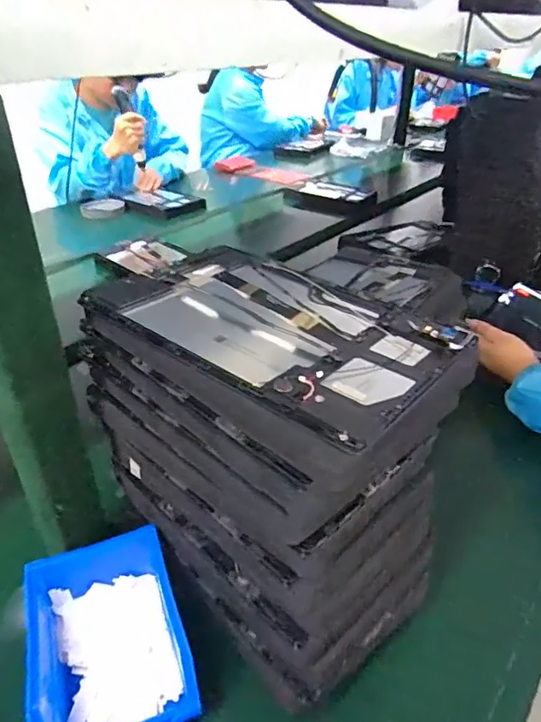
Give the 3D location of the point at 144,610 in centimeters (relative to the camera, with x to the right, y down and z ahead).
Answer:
(-10.7, 21.2, 43.3)

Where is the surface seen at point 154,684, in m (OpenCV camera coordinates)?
(-0.089, 0.250, 0.393)

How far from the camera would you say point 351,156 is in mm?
2270

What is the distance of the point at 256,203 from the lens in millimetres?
1697

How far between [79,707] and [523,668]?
13.53 inches

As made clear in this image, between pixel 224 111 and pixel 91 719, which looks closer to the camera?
pixel 91 719

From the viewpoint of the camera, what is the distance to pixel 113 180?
5.341 feet

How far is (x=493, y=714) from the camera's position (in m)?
0.389

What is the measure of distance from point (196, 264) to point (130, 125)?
116.1cm

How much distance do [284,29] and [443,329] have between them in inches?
103.65

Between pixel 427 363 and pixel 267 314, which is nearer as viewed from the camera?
pixel 427 363

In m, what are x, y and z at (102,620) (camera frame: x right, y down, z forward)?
(-0.141, 0.217, 0.427)

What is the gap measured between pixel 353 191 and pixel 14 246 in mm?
1483

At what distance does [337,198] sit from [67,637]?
57.67 inches

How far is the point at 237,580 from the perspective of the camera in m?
0.364

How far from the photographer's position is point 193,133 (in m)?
2.612

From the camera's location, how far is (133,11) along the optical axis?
1.167 feet

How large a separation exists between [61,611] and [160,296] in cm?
28.2

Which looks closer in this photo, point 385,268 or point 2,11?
point 2,11

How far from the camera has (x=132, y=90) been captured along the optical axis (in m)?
1.607

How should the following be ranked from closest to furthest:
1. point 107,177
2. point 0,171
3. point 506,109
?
point 0,171, point 506,109, point 107,177

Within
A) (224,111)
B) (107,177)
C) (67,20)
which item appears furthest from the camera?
(224,111)

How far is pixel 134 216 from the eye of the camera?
1.451 metres
